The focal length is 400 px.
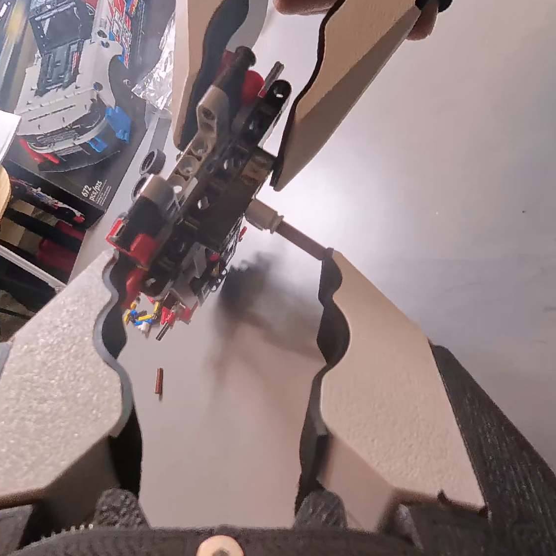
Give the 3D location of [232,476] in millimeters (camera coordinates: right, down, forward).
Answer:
(-32, 130, 256)

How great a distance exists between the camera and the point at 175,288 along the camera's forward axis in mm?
161

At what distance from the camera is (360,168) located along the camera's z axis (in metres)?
0.298

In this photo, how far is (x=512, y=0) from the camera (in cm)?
27.4

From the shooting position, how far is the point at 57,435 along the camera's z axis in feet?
0.210

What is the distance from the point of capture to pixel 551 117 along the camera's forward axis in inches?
8.97

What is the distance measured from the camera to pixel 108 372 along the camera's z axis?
78 mm

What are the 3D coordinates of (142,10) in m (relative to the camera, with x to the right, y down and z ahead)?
(-0.207, -0.399, 0.584)

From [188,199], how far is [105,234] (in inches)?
20.04

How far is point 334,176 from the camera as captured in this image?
1.018ft

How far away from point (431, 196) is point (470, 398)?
0.624 feet

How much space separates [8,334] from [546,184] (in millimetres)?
2921

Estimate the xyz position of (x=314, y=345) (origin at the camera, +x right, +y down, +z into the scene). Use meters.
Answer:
(0.020, 0.043, 0.259)

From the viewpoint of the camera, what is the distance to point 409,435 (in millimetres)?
74

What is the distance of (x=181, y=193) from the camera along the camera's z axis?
4.96 inches
